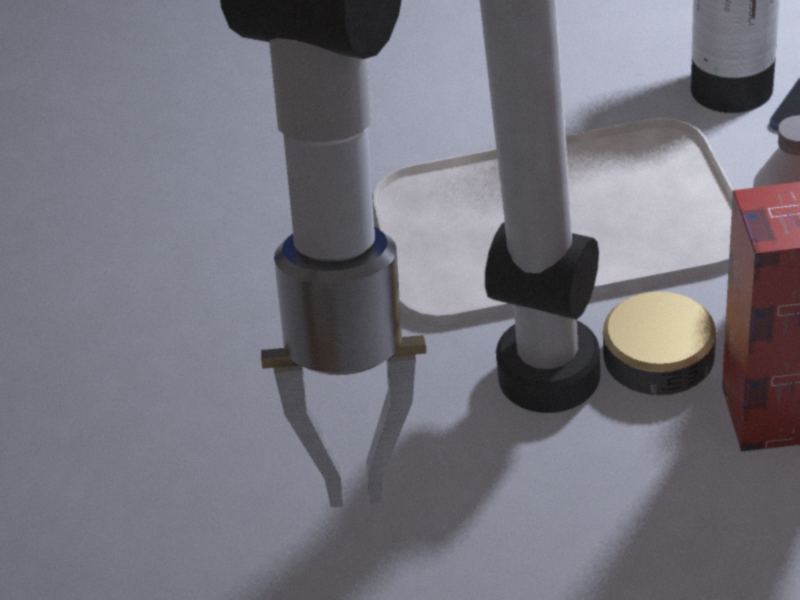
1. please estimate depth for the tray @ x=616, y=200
Approx. 126.9 cm.
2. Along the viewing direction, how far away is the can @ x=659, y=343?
Approx. 109.7 cm.
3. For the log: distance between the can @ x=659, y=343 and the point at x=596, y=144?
Approx. 29.0 cm.
